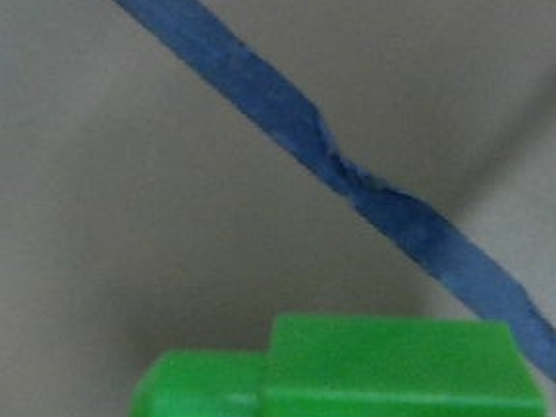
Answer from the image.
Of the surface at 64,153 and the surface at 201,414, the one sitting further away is the surface at 64,153.
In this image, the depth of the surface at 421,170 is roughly 17 cm.
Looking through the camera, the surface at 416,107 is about 17 cm away.
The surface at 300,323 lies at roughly 15 cm from the camera.
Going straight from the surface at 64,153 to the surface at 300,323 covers 6 cm.
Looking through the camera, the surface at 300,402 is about 12 cm away.
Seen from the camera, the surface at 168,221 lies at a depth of 17 cm.
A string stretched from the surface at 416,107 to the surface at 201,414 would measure 7 cm.
